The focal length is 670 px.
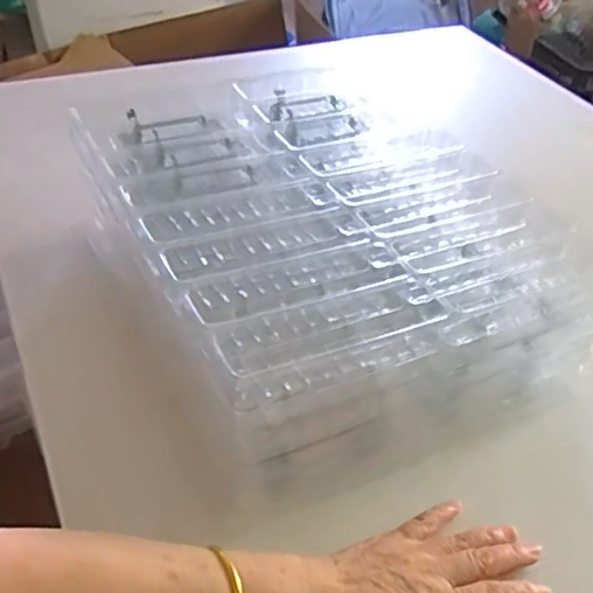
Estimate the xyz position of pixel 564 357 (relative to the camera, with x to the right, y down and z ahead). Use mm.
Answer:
(231, 53, 570)

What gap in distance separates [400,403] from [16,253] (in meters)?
0.465

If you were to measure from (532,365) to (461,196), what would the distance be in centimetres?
17.5

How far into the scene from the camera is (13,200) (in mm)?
859

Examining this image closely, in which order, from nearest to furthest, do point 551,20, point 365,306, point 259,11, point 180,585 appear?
point 180,585 < point 365,306 < point 259,11 < point 551,20

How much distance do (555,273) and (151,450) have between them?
40.0 cm

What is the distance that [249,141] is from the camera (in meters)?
0.711

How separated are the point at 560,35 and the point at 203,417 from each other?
240.0 cm

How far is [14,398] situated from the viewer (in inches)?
32.48

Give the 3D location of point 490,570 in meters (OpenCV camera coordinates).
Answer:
(0.135, 0.189, 0.446)

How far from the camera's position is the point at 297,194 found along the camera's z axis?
2.058 feet

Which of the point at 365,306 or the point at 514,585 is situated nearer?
the point at 514,585

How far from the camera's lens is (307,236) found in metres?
0.577

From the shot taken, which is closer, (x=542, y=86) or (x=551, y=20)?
(x=542, y=86)

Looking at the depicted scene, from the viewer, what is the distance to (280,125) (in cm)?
70.6

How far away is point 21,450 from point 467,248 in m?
0.612

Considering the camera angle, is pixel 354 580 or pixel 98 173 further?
pixel 98 173

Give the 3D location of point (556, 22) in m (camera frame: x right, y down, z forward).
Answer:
(0.937, -0.977, 2.514)

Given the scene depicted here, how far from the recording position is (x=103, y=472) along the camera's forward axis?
2.089 ft

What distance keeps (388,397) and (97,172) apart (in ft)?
1.184

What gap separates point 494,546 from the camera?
459 millimetres

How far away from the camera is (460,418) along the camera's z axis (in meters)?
0.557

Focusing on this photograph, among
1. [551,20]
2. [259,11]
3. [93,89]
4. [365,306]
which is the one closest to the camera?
[365,306]
